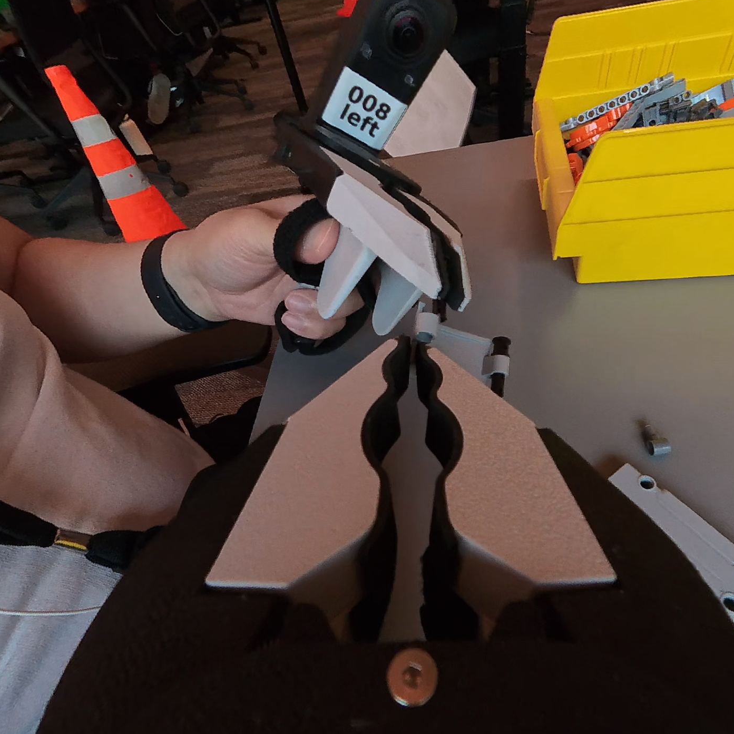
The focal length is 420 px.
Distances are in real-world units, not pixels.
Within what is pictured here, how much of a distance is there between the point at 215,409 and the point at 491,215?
3.677 feet

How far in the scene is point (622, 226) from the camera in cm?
23.2

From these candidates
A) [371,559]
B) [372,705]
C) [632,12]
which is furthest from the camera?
[632,12]

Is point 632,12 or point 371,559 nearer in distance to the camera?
point 371,559

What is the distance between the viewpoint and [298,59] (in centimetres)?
368.9

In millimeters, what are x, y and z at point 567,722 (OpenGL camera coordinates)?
(22, -39, -42)

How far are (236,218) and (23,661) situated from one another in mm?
218

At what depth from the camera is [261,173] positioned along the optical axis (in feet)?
7.71

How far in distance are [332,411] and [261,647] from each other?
0.05m

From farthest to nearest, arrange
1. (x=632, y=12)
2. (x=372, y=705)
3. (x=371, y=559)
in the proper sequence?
(x=632, y=12) → (x=371, y=559) → (x=372, y=705)

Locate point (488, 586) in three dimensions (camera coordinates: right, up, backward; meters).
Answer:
(0.020, -0.036, -0.065)

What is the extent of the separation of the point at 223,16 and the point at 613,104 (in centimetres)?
465.2

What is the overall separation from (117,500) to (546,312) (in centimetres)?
27.6

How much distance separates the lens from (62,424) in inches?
9.96

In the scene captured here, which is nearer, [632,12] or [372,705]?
[372,705]

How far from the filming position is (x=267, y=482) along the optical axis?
0.08m

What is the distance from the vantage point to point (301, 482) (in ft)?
0.27

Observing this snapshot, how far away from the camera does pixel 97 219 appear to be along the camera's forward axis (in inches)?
92.07

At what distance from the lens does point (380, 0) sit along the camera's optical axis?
0.669 feet

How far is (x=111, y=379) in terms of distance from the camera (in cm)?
46.3

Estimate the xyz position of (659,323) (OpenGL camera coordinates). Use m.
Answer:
(0.178, 0.026, -0.236)

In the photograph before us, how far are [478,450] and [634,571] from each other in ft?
0.11

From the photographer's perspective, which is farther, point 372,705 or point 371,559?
point 371,559
